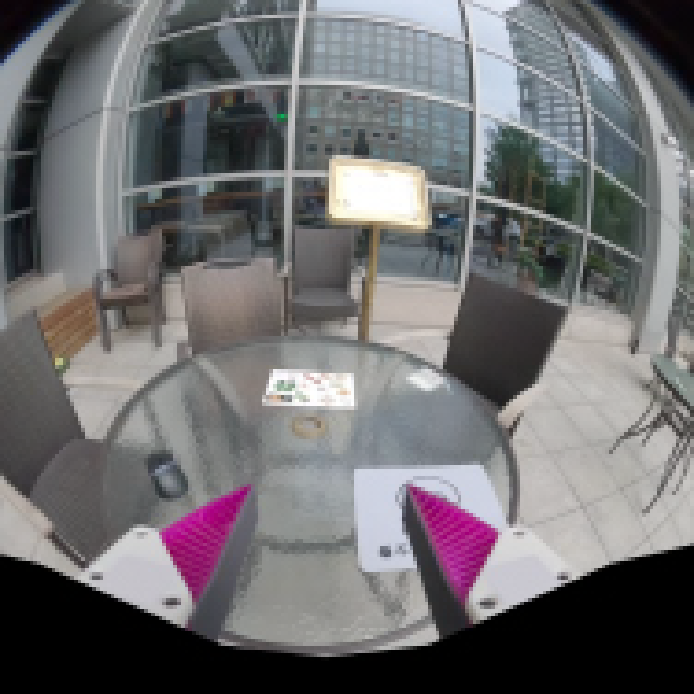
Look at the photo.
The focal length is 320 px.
how far away is the white flat sheet at 389,507 from the camera in this shot
Use m. Round it.
0.5m
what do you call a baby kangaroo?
a joey
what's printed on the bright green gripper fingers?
the fingers are pink, with ridges
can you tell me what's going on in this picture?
a gripper with two fingers is held over a patio table with a computer mouse and some flat sheets on it, with chairs around and a big glass-walled building behind.
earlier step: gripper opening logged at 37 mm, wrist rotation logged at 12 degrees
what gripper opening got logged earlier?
37 mm
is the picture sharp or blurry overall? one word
blurry
